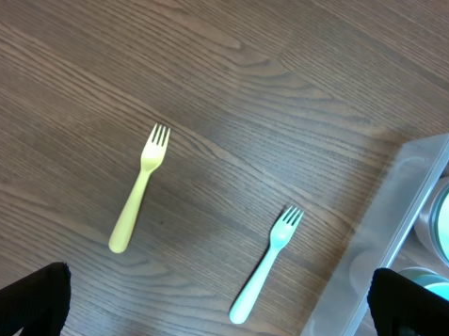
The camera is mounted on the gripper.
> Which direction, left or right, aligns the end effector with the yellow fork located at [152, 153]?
Left, judging by the image.
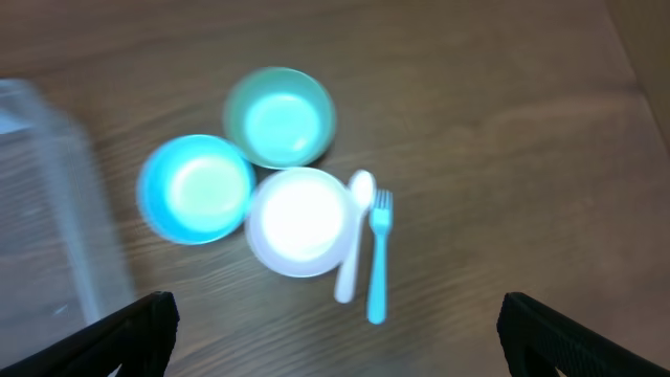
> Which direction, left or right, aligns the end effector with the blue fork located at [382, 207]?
Right, judging by the image.
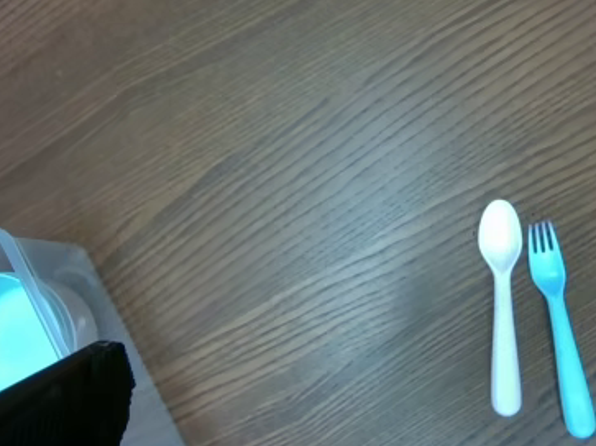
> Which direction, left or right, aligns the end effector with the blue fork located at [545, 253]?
Right, judging by the image.
